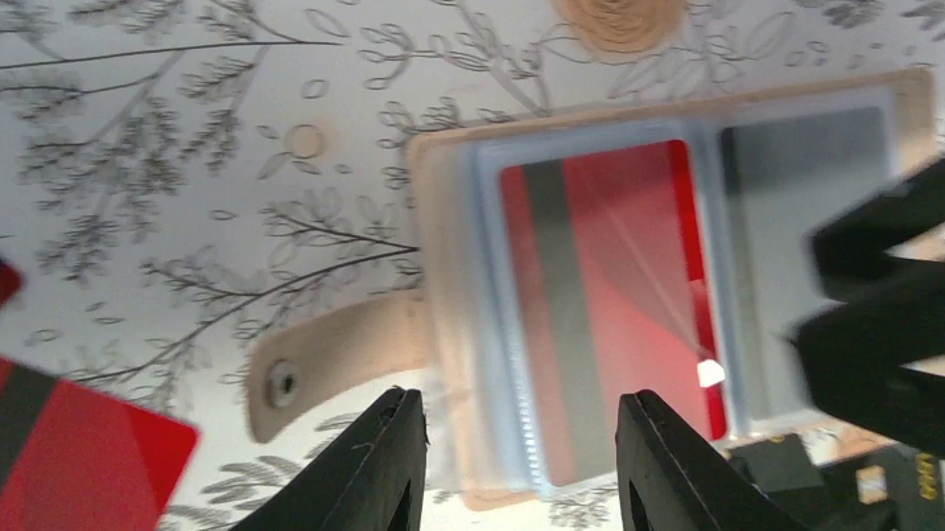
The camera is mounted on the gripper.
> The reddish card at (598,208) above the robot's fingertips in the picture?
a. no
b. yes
b
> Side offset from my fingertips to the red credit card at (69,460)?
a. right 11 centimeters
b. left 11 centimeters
b
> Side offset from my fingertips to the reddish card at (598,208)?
Right 2 centimeters.
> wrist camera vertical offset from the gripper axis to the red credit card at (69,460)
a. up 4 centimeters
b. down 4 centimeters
b
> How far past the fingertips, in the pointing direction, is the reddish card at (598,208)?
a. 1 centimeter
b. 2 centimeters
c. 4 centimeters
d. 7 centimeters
d
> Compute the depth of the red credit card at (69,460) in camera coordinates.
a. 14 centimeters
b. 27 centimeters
a
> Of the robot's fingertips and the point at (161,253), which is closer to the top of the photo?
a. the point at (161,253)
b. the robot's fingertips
a
